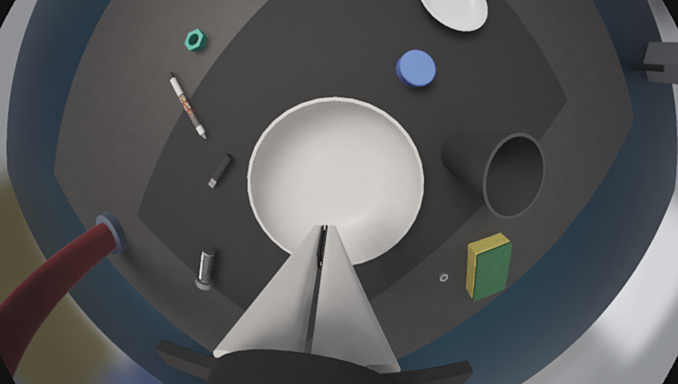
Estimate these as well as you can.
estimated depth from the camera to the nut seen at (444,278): 32.2 cm
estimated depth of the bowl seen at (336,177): 27.1 cm
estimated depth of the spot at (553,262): 114.2 cm
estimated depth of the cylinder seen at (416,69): 21.4 cm
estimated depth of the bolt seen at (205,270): 29.9 cm
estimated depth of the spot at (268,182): 25.2 cm
